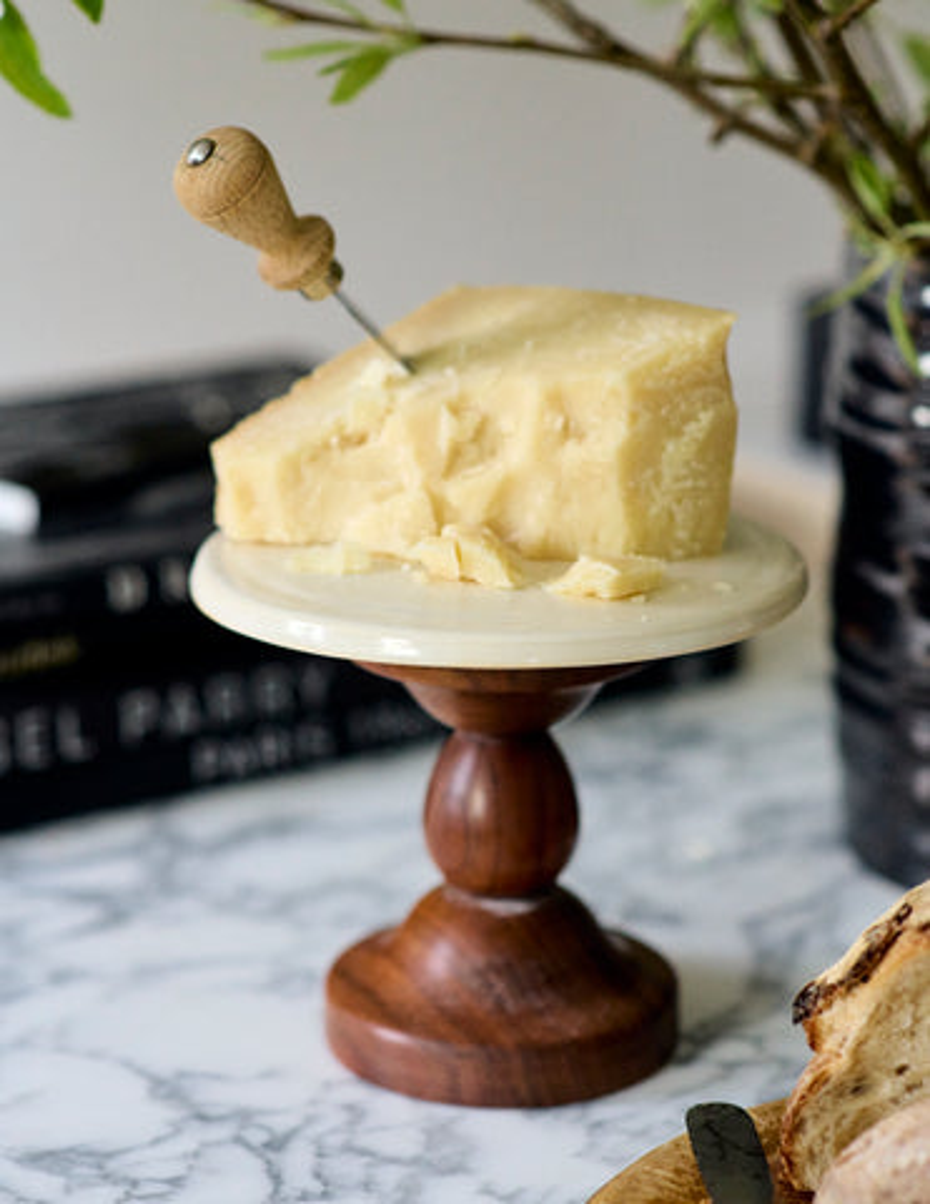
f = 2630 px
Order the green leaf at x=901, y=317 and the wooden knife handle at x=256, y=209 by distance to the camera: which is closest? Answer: The wooden knife handle
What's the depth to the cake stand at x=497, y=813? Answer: Roughly 90.7 centimetres
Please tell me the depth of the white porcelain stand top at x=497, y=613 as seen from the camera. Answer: Roughly 83.7 centimetres
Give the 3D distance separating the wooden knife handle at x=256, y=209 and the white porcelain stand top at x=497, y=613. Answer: Roughly 14.8 centimetres
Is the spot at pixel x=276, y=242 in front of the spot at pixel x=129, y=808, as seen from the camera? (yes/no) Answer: Yes
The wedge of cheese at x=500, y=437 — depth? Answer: Roughly 88.6 centimetres
